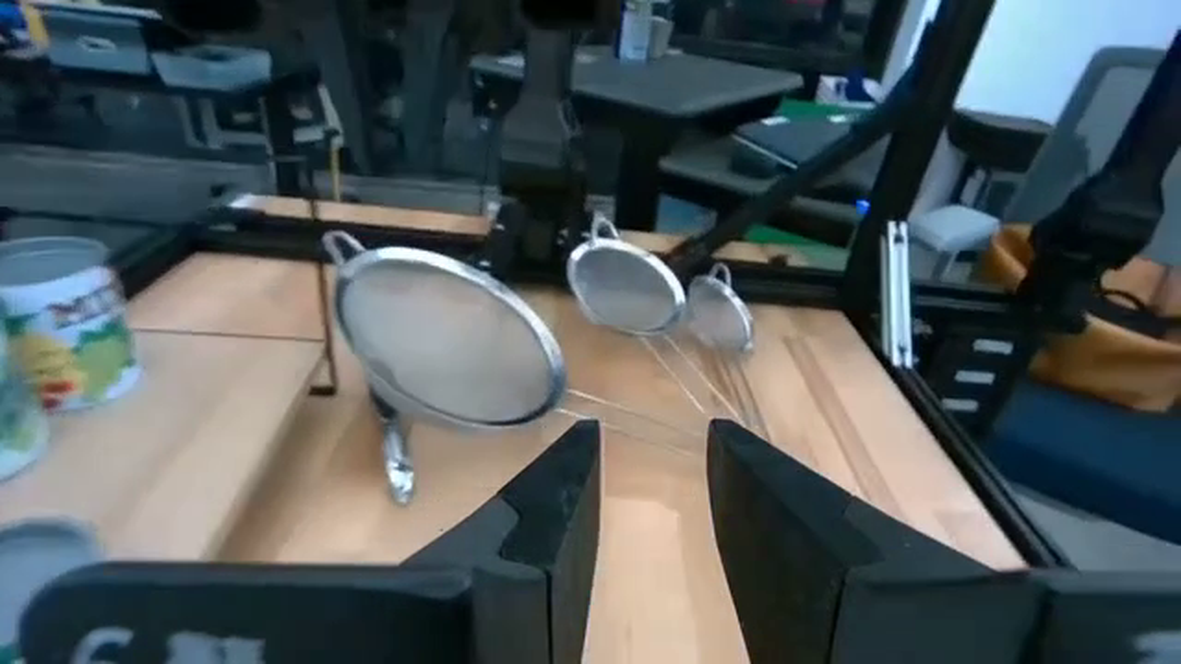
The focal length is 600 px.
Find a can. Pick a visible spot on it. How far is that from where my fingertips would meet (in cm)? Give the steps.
Where the fingertips would meet: at (651, 442), depth ≈ 11.0 cm
Can: at (71, 343), depth ≈ 32.9 cm
Forward = object depth - fingertip depth = 32.9 - 11.0 = 21.9 cm
Right of the fingertips ≈ -30.2 cm
Down from the fingertips ≈ -1.6 cm
Total distance = √(forward² + right² + down²) = √(21.9² + (-30.2)² + (-1.6)²) = 37.3 cm
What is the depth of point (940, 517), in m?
0.423
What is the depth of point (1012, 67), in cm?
294.6
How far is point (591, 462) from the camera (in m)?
0.088
